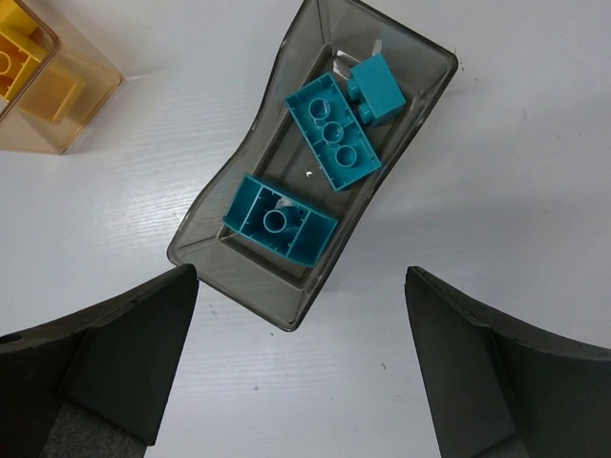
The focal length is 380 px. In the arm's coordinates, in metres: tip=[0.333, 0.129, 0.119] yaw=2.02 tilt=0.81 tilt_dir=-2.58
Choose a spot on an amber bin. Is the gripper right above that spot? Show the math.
Amber bin: at (58, 78)
Going straight down, the gripper lands at: (319, 249)
Offset right in the image ≈ -0.144 m
Offset up in the image ≈ 0.097 m
Image right, in the arm's axes = (cos(yaw), sin(yaw)) = (cos(2.02), sin(2.02)) = (-0.434, 0.901)
Image up, in the arm's axes = (-sin(yaw), cos(yaw)) = (-0.901, -0.434)
Move = offset right * image right + offset up * image up = -0.144 * (-0.434, 0.901) + 0.097 * (-0.901, -0.434) = (-0.025, -0.172) m
Goal = tip + move = (0.333, 0.129) + (-0.025, -0.172) = (0.308, -0.043) m
Distance to move = sqrt((-0.025)^2 + (-0.172)^2) = 0.174 m
Lined up (within 0.02 m)? 0.174 >= 0.02, so no
